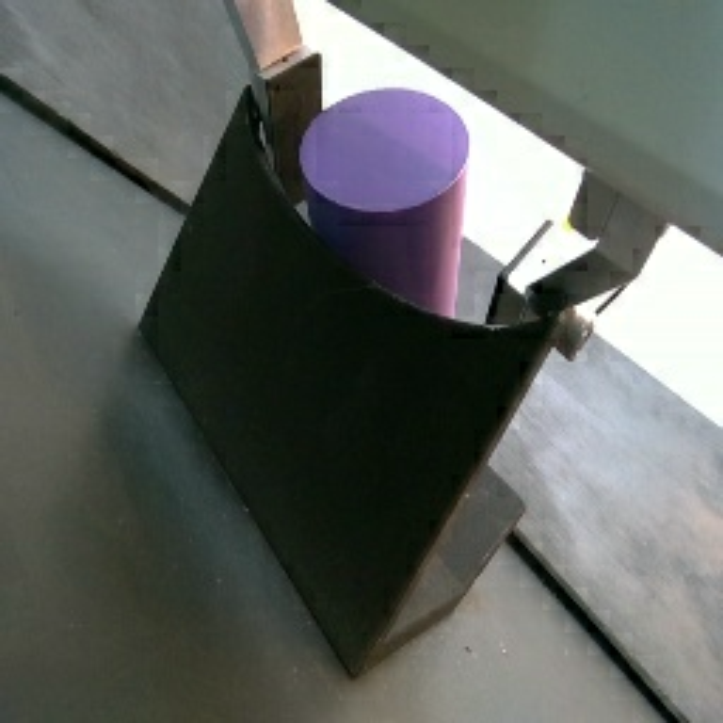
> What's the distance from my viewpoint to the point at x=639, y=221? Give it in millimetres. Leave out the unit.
83
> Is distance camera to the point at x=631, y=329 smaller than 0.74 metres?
yes
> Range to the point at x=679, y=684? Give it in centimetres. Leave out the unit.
24.7
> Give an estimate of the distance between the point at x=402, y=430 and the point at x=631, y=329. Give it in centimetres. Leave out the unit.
48.5
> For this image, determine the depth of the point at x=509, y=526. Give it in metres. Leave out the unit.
0.176
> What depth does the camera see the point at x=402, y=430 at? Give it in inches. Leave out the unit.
4.1
